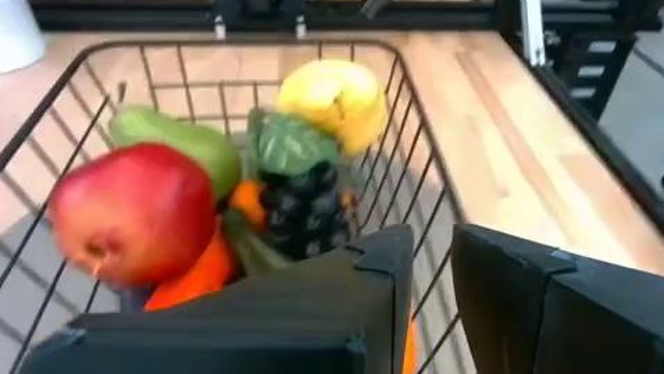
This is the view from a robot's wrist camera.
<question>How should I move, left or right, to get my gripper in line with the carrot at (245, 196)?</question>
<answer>Left</answer>
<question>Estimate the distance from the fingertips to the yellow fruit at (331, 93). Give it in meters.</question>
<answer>0.203 meters</answer>
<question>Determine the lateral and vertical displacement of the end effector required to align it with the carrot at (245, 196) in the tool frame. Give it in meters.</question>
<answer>0.105 meters to the left, 0.060 meters down</answer>
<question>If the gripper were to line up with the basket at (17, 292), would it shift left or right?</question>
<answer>Left</answer>
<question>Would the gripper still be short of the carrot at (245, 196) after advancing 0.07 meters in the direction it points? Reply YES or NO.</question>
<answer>YES</answer>
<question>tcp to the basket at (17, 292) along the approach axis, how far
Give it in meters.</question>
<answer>0.151 meters</answer>
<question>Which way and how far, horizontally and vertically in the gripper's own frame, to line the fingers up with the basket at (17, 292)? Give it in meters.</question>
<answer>0.259 meters to the left, 0.123 meters down</answer>
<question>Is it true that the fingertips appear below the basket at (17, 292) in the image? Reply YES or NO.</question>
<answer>NO</answer>
